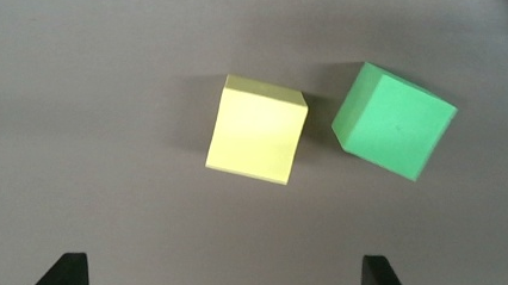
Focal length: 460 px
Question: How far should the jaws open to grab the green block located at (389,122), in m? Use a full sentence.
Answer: The breadth of the green block located at (389,122) is about 0.078m.

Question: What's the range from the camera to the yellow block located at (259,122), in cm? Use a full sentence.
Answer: The range from the camera to the yellow block located at (259,122) is 33.1cm.

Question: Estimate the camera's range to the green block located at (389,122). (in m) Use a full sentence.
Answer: Looking through the camera, the green block located at (389,122) is about 0.332m away.

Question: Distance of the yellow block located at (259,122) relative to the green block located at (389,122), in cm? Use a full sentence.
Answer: A straight line from the green block located at (389,122) to the yellow block located at (259,122) would be 9.3cm long.

